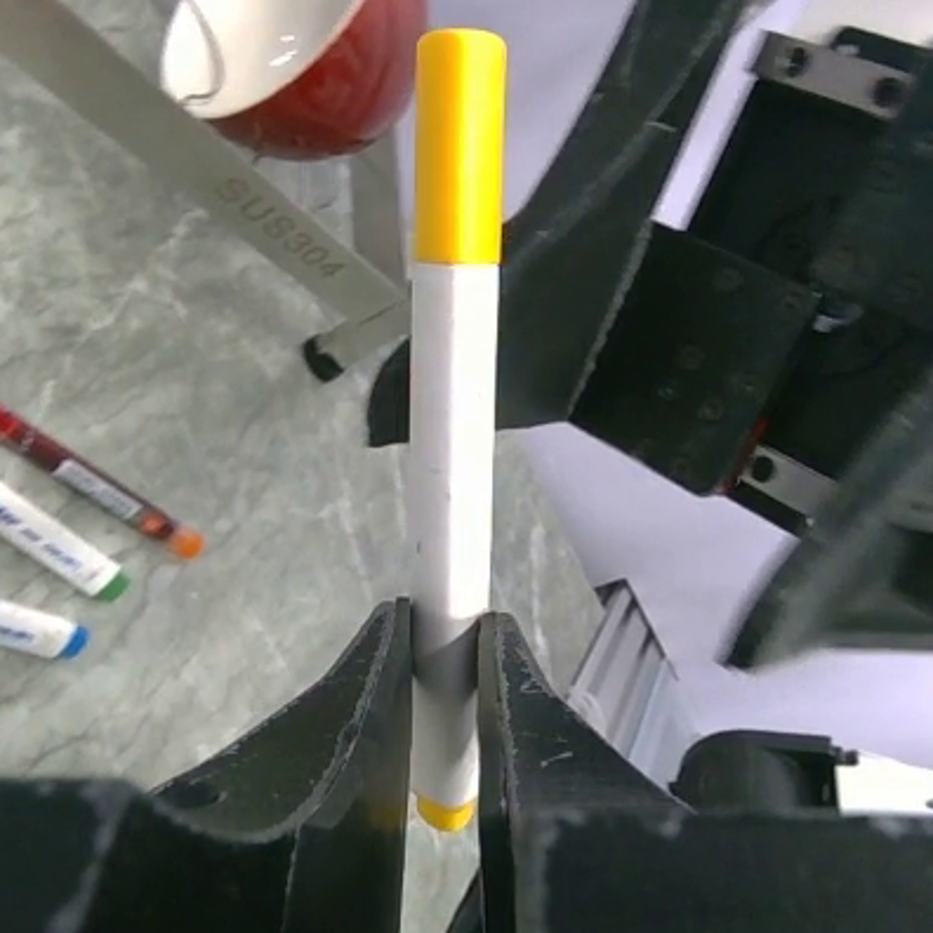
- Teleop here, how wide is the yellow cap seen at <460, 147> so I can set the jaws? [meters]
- Around 0.012 m
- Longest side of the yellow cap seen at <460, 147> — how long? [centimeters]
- Around 3.0 cm
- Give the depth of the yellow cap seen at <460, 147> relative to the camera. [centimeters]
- Around 12.3 cm
